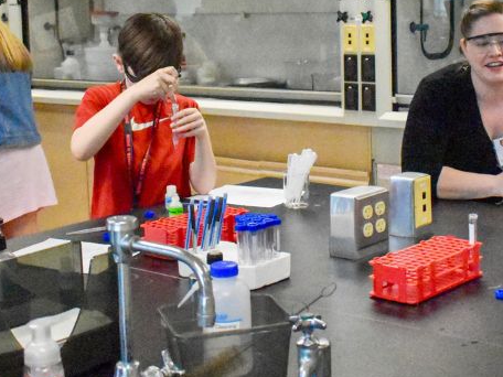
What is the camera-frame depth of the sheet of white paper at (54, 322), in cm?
146.9
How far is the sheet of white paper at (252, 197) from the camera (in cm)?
268.5
